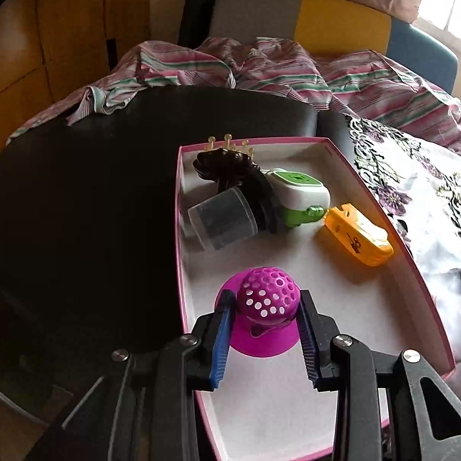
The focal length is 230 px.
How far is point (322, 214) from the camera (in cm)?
19.5
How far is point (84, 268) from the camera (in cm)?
17.4
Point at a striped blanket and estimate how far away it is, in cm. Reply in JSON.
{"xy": [266, 69], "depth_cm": 54.5}
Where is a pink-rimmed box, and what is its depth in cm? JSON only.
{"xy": [407, 259], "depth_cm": 18.1}
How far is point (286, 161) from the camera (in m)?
0.282
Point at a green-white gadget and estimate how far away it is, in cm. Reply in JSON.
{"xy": [300, 194], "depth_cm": 17.9}
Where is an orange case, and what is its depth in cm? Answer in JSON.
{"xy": [357, 235], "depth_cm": 19.3}
